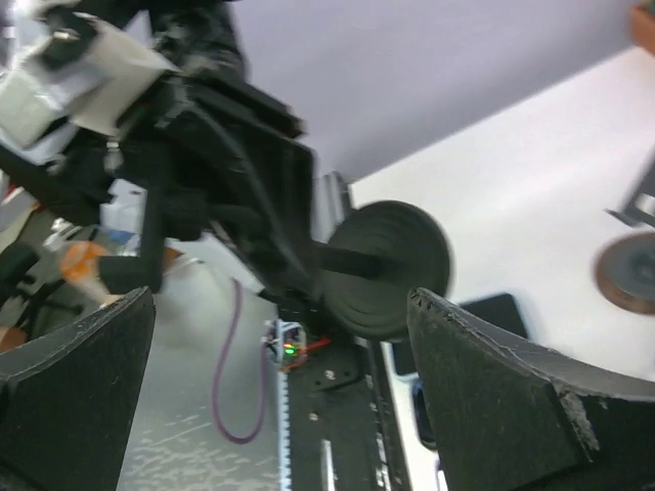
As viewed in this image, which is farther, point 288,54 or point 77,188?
point 288,54

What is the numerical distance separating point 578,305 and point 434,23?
0.432 meters

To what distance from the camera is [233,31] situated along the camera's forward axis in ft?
0.879

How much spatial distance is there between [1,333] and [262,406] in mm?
2891

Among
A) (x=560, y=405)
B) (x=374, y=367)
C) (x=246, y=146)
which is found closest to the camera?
(x=560, y=405)

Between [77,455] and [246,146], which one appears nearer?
[77,455]

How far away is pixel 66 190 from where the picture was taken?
16.73 inches

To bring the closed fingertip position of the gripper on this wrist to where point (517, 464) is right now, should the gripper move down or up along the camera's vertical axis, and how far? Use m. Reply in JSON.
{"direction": "down", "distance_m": 0.022}

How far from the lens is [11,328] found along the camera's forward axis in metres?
2.665

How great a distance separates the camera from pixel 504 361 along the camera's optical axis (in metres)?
0.088

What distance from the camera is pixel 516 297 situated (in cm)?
50.6

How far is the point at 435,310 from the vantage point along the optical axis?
126 mm

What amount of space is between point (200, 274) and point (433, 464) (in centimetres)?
54.0

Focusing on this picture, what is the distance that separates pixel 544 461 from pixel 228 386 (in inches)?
23.53

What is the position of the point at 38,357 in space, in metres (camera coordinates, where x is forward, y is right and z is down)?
(0.081, -0.057, 0.022)

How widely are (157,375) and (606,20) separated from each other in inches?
34.23

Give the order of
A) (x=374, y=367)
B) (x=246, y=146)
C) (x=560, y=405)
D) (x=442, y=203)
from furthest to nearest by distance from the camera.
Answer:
(x=442, y=203) > (x=374, y=367) > (x=246, y=146) > (x=560, y=405)

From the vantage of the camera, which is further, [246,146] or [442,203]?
[442,203]

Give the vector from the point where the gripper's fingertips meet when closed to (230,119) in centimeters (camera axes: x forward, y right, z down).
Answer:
(7.0, -3.3, -8.1)

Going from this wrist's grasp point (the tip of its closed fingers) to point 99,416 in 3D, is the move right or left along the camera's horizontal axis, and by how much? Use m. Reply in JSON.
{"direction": "left", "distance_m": 0.038}

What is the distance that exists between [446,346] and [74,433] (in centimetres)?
8.9

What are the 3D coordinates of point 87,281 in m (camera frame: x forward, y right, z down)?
(0.788, -0.451, 0.068)

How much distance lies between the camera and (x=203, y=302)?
0.766 meters

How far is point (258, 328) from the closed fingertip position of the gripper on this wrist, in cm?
53.1

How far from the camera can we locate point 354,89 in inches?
28.00

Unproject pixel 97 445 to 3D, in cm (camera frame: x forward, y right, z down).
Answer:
(9.9, -5.4, 4.7)

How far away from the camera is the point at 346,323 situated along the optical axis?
1.184 feet
